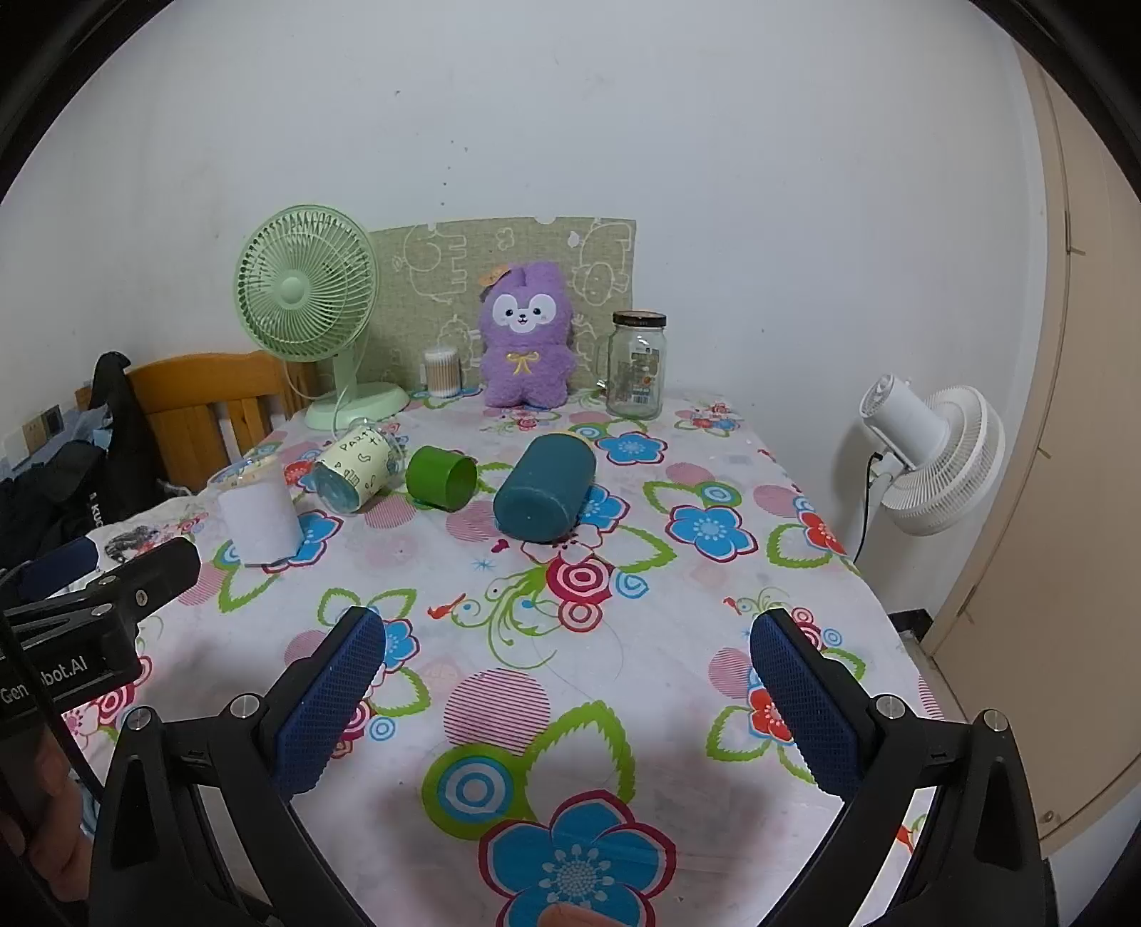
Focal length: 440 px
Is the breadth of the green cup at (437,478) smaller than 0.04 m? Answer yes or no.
No.

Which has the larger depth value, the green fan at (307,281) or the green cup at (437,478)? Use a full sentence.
Ranking the green fan at (307,281) and the green cup at (437,478) by depth, the farther comes out as the green fan.

